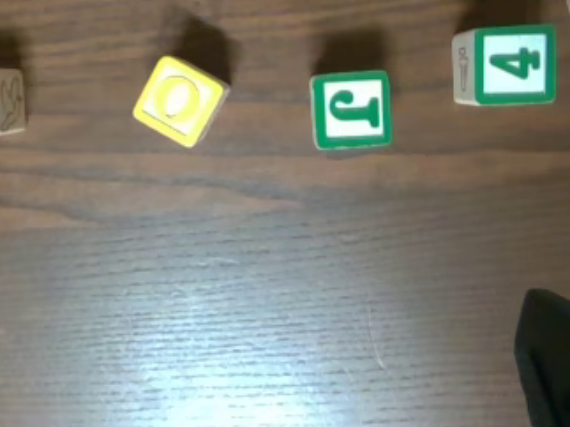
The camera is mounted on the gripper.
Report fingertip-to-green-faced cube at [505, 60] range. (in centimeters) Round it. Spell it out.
eighteen centimetres

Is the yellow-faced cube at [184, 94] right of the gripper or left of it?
left

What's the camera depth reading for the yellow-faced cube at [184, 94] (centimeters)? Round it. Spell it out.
twenty-four centimetres

